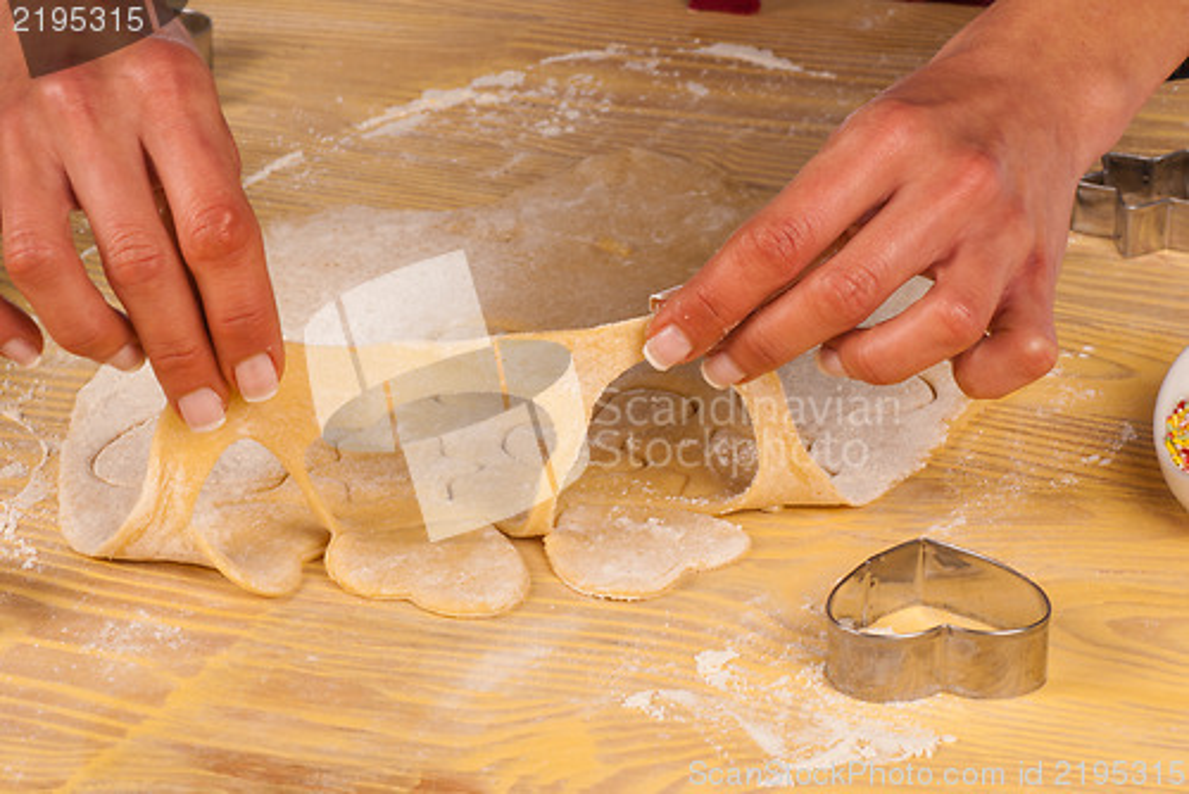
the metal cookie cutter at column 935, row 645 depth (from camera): 629 mm
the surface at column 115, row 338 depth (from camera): 664 mm
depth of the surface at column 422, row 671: 656 mm
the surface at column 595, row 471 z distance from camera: 747 mm
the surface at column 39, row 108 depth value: 651 mm
